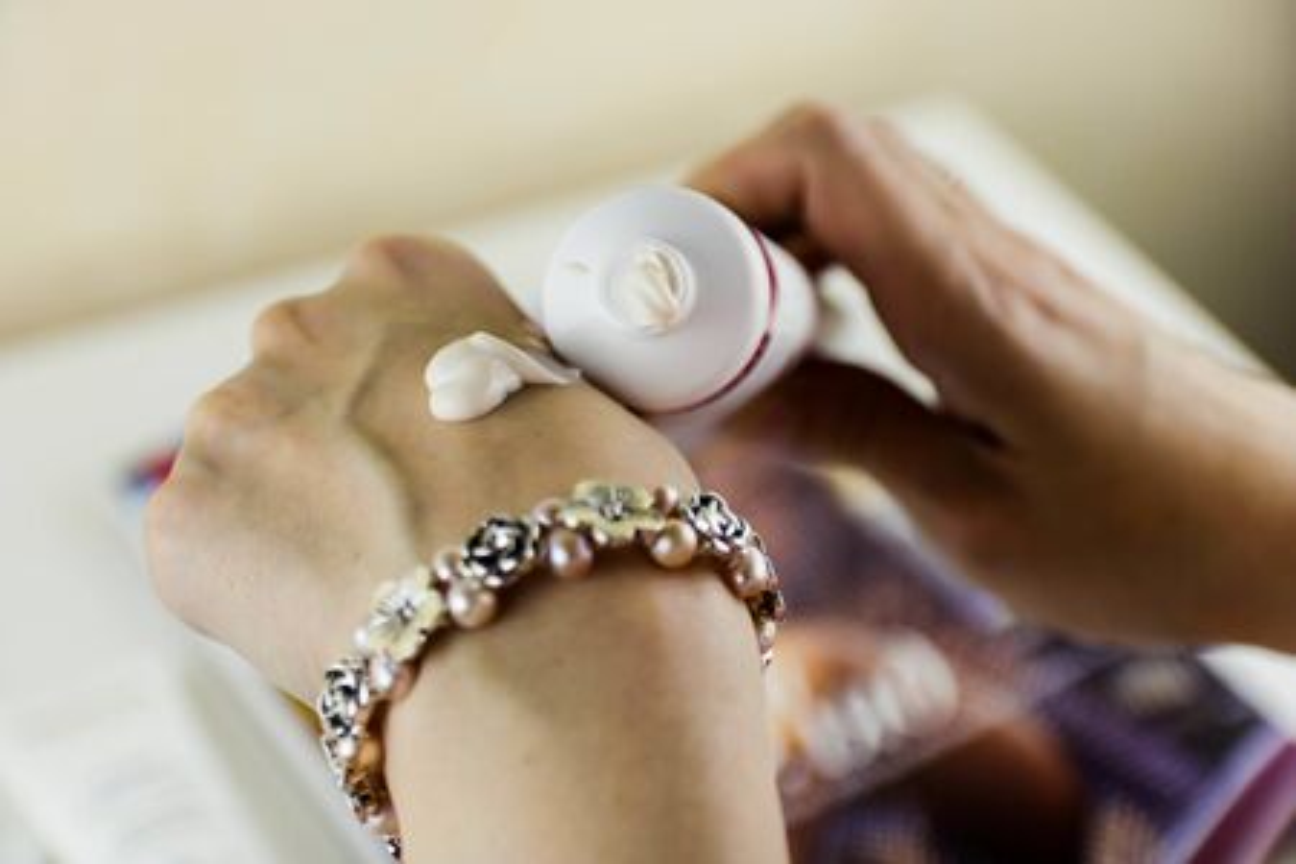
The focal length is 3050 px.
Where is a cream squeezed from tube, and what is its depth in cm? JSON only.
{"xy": [485, 375], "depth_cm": 45.0}
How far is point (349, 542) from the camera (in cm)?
44.1
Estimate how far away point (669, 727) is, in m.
0.414
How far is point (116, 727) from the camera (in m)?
0.597
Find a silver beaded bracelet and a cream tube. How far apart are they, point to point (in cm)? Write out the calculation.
Silver beaded bracelet: at (479, 603), depth: about 41.7 cm
Cream tube: at (675, 303), depth: about 45.1 cm
Offset in the image plane: about 5.0 cm
Depth offset = 45.1 - 41.7 = 3.4 cm
Distance = sqrt(offset in the image plane^2 + depth offset^2) = sqrt(5.0^2 + 3.4^2) = 6.0 cm
